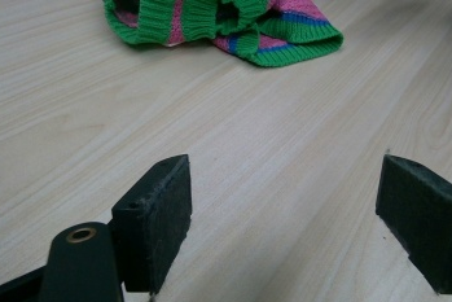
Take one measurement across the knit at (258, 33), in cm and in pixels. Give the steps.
Actual span ≈ 18.2 cm
Opposite edges: (117, 33), (341, 33)
Span in pixels = 341 - 117 = 224 px
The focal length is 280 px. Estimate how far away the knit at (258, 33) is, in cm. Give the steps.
Depth = focal length · actual span / span in pixels = 280 · 18.2 / 224 = 22.8 cm
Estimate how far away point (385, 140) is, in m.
0.19
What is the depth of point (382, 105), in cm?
21.3
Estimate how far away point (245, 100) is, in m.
0.20
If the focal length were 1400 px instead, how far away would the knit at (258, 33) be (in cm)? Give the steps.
Depth = focal length · actual span / span in pixels = 1400 · 18.2 / 224 = 113.8 cm
